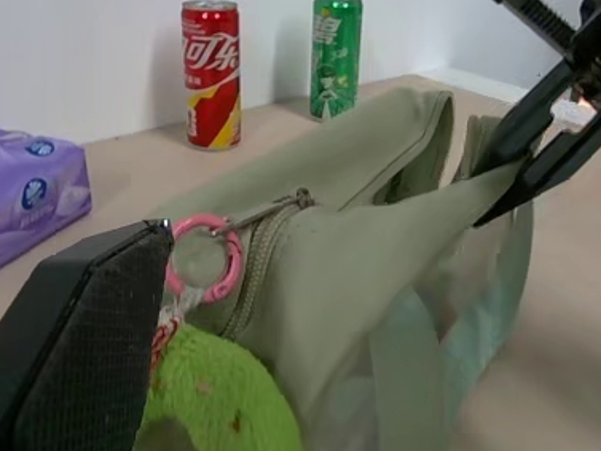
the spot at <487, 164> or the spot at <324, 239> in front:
the spot at <324, 239>
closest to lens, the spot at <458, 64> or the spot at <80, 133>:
the spot at <80, 133>
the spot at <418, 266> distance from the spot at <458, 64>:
0.839 metres
